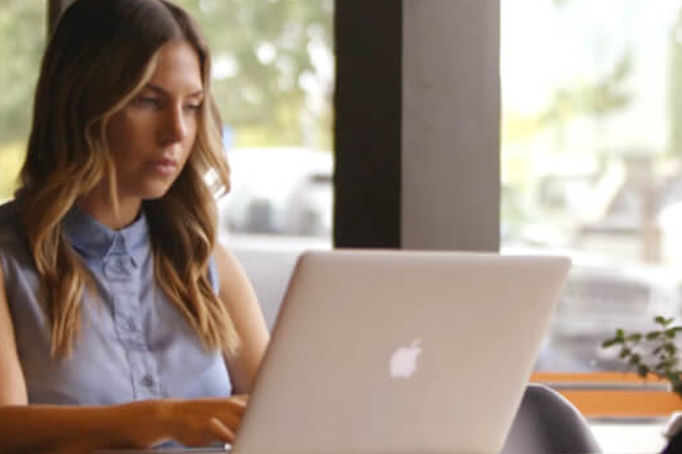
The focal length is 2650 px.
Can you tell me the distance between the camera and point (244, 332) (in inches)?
192

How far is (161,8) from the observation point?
182 inches

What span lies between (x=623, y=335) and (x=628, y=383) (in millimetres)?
1388

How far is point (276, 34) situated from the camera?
892 cm

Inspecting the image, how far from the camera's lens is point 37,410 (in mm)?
3757

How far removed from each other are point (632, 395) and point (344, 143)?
2.21m

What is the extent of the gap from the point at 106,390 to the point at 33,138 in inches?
21.5

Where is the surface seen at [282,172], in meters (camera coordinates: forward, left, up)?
(9.11, 0.20, 0.19)

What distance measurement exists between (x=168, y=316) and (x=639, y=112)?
450 centimetres

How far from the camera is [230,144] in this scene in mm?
8808

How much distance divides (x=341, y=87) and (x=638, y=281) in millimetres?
3466

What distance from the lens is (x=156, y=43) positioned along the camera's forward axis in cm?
448

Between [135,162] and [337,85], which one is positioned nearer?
[135,162]

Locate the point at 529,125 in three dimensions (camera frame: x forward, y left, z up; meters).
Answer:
(8.56, -0.61, 0.33)

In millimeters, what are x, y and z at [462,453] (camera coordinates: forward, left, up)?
(3488, -160, -298)

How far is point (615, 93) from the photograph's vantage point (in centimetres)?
893

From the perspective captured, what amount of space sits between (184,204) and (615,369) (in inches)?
117

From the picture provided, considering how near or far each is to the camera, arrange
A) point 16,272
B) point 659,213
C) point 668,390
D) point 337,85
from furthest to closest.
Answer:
point 659,213, point 668,390, point 337,85, point 16,272

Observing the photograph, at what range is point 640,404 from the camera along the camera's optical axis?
24.2 ft

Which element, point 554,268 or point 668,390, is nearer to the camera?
point 554,268

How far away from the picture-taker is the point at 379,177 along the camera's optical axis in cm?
528

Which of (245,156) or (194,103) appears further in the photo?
(245,156)

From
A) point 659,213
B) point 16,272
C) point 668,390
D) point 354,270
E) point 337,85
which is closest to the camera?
point 354,270
